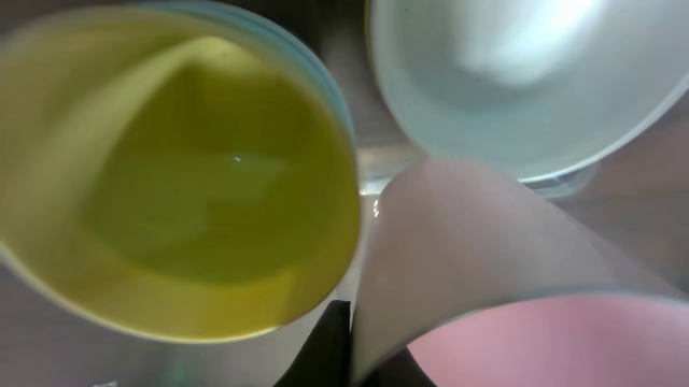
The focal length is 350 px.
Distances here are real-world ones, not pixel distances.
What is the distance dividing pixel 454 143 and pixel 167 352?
280mm

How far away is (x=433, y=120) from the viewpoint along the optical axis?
0.163 metres

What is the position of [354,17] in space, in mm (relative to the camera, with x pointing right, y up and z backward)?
(4, 84, -166)

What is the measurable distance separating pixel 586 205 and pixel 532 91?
0.123 m

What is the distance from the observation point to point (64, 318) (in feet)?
0.839

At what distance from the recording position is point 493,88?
17.2 centimetres

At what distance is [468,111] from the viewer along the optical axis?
0.558ft

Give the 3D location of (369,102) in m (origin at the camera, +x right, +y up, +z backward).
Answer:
(0.012, 0.050, -0.189)

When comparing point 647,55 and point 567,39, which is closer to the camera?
point 647,55

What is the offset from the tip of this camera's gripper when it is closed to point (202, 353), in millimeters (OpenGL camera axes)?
(-119, -99, -194)

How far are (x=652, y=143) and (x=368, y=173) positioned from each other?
183mm

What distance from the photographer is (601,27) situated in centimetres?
15.4

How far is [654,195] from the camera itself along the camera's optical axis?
24.3 centimetres

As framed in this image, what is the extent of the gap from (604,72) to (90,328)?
363mm

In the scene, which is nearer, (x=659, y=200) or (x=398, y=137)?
(x=398, y=137)

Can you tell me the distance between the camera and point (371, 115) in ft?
0.636

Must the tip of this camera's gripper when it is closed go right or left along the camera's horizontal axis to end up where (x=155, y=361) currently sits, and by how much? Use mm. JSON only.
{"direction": "left", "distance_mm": 160}

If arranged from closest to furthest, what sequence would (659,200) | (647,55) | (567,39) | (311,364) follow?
(311,364), (647,55), (567,39), (659,200)

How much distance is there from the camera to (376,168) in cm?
21.1

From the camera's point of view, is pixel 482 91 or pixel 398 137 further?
pixel 398 137

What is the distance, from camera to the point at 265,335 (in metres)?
0.284

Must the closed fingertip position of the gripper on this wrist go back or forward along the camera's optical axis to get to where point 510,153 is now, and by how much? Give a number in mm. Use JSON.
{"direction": "forward", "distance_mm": 57}

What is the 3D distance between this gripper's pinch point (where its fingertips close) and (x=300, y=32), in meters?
0.135

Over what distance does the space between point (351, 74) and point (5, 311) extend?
292mm

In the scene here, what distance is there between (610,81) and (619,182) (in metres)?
0.120

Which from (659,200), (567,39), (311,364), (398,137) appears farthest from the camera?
(659,200)

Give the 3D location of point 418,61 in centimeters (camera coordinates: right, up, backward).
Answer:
(3.5, 6.5, -17.0)
